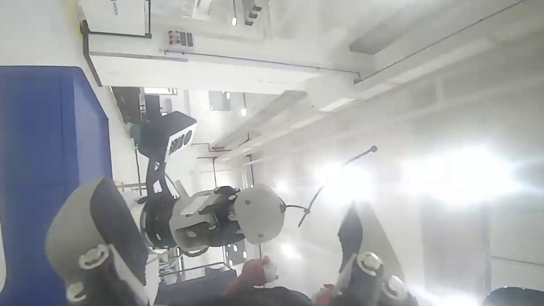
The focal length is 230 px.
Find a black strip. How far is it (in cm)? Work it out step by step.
Pixel: (85, 25)
Opposite edges: (81, 23), (95, 81)
Apparent size = √((95 − 81)² + (81 − 23)²) = 60 px
Actual size ≈ 102.9 cm
Distance = focal length × actual size ÷ apparent size = 230 × 102.9 ÷ 60 = 394.4 cm
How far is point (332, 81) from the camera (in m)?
5.89
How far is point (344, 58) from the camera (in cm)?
591.0
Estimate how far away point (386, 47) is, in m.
5.79
